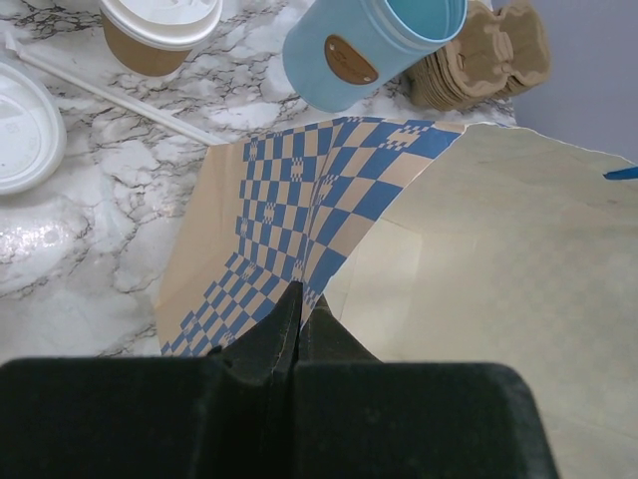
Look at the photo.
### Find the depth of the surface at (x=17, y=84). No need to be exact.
26 cm

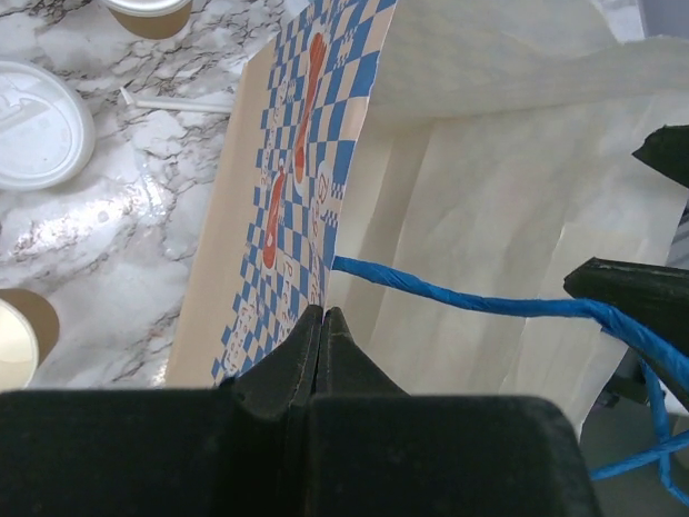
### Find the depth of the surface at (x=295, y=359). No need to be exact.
10 cm

